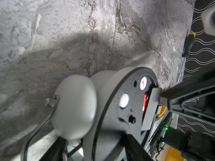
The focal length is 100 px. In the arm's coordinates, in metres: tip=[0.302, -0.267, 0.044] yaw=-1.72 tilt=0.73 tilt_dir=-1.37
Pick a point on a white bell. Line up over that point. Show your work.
White bell: at (75, 106)
Going straight down, the gripper lands at: (96, 141)
Error right in the image: about -0.024 m
Error up in the image: about 0.043 m
Image right, in the arm's axes = (cos(yaw), sin(yaw)) = (cos(-1.72), sin(-1.72)) = (-0.149, -0.989)
Image up, in the arm's axes = (-sin(yaw), cos(yaw)) = (0.989, -0.149)
Move = error right * image right + error up * image up = -0.024 * (-0.149, -0.989) + 0.043 * (0.989, -0.149) = (0.046, 0.017) m
Target = tip + move = (0.302, -0.267) + (0.046, 0.017) = (0.348, -0.250) m
Length of the move = sqrt(0.046^2 + 0.017^2) = 0.049 m
Lined up already (within 0.02 m)? 0.049 >= 0.02, so no
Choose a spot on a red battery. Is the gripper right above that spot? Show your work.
Red battery: at (145, 102)
Going straight down, the gripper lands at: (96, 141)
Error right in the image: about 0.059 m
Error up in the image: about 0.027 m
Image right, in the arm's axes = (cos(yaw), sin(yaw)) = (cos(-1.72), sin(-1.72)) = (-0.149, -0.989)
Image up, in the arm's axes = (-sin(yaw), cos(yaw)) = (0.989, -0.149)
Move = error right * image right + error up * image up = 0.059 * (-0.149, -0.989) + 0.027 * (0.989, -0.149) = (0.018, -0.062) m
Target = tip + move = (0.302, -0.267) + (0.018, -0.062) = (0.320, -0.329) m
Length of the move = sqrt(0.018^2 + (-0.062)^2) = 0.065 m
Lined up (within 0.02 m)? 0.065 >= 0.02, so no
